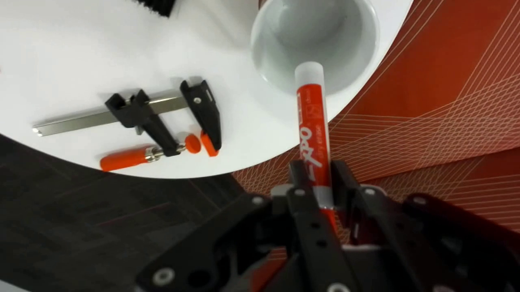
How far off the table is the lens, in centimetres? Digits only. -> 29.5
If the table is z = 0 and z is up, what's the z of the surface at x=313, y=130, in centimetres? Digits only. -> 16.4
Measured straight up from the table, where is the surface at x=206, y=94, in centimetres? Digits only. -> 2.2
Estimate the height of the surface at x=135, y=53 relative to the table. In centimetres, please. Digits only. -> 0.0
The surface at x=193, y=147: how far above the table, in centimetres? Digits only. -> 1.6
